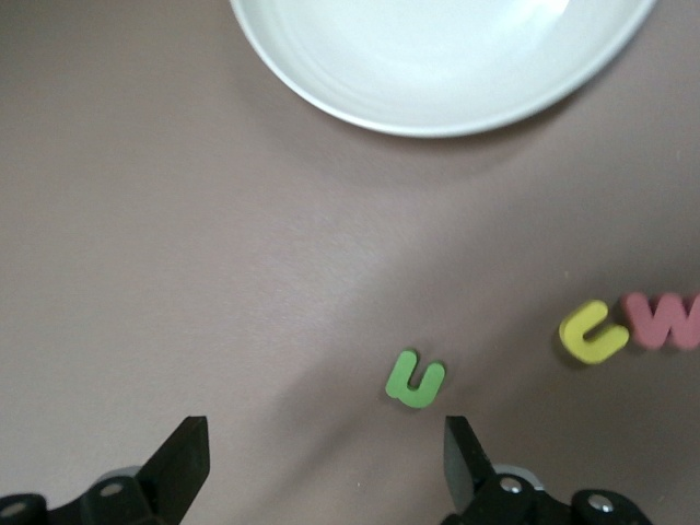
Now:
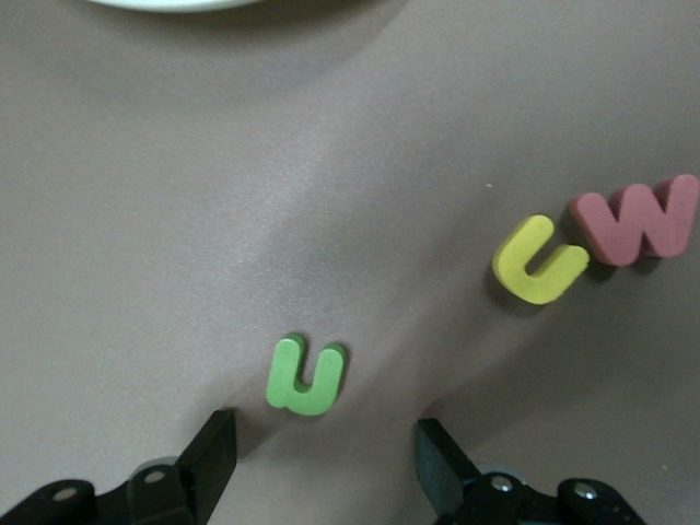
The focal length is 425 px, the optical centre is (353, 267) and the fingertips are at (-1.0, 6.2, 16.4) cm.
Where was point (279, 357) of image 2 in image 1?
[400, 363]
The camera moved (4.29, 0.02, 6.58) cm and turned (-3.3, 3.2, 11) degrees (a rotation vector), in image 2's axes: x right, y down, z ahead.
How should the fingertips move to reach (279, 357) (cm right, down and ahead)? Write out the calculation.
Same point in image 1: (400, 363)
Lens distortion: small
Corrected for the turn = (400, 363) rotated by (3.3, -3.2, -11) degrees = (391, 329)
Shift in x = 391 − 279 = 112 px
Pixels from centre = 391 − 353 = 38 px
Depth = (focal length × move right − pixels from centre × move ahead) ÷ shift = (425 × 4.29 − 38 × 6.58) ÷ 112 = (1823.25 − 250.04) ÷ 112 = 1573.21 ÷ 112 = 14.0 cm
Right of the camera = (x − centre x) × depth ÷ focal length = (279 − 353) × 14.0 ÷ 425 = -2.4 cm
Down from the camera = (y − centre y) × depth ÷ focal length = (357 − 267) × 14.0 ÷ 425 = 3.0 cm
From the fingertips = (right, down, depth) − fingertips = (-2.4, 3.0, 14.0) − (-1.0, 6.2, 16.4) = (-1.4, -3.2, -2.4) cm
Would the fingertips close on that exact spot? no
